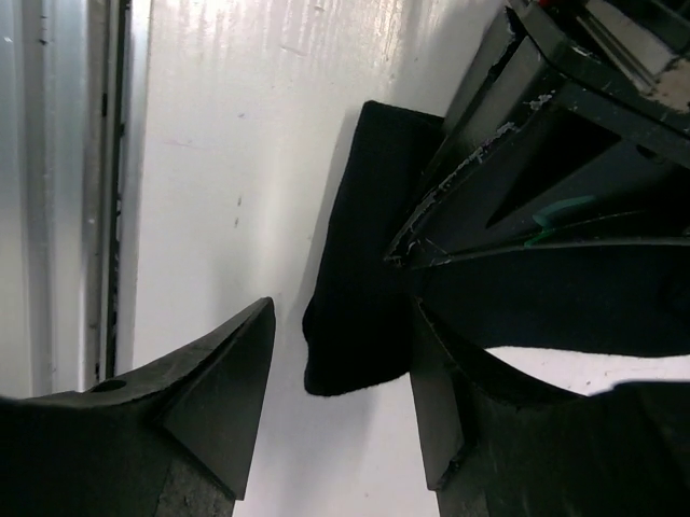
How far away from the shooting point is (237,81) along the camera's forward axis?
138 mm

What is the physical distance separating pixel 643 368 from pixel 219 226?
206 mm

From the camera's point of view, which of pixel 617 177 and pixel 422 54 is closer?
pixel 617 177

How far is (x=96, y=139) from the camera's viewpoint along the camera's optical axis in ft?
0.452

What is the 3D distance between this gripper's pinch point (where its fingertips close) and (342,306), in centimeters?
1.2

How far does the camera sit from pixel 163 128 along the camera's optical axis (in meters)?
0.140

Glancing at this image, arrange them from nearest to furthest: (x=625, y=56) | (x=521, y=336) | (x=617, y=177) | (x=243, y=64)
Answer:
(x=625, y=56), (x=617, y=177), (x=243, y=64), (x=521, y=336)

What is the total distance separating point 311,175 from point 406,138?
36 millimetres

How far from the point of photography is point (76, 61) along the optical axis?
0.129m

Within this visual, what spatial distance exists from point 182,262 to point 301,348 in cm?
5.8

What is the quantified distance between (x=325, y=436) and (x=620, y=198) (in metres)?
0.151

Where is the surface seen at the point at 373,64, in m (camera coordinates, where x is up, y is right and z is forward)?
(0.065, 0.007, 0.142)

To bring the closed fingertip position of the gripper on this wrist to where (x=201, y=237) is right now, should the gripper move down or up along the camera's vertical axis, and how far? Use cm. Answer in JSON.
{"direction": "up", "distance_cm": 2.5}

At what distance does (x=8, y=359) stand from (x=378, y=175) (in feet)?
0.506

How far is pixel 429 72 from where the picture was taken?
0.476 feet

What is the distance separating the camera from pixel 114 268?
154mm

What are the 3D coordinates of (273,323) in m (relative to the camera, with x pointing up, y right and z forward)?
(-0.023, -0.028, 0.145)

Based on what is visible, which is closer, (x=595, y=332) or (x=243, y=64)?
(x=243, y=64)

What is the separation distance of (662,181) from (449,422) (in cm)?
8.7

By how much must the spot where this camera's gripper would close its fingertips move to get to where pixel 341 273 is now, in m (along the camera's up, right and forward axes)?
(0.012, 0.001, 0.008)

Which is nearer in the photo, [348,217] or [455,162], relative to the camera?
[455,162]

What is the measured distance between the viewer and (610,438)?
3.5 centimetres

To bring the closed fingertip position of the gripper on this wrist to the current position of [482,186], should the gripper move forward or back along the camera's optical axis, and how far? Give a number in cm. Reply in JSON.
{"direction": "back", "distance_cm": 3.0}

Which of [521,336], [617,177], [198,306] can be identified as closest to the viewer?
[617,177]

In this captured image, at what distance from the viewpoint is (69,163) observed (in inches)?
5.44

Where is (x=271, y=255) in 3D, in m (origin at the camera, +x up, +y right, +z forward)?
(0.000, -0.031, 0.159)

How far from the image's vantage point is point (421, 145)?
0.148 m
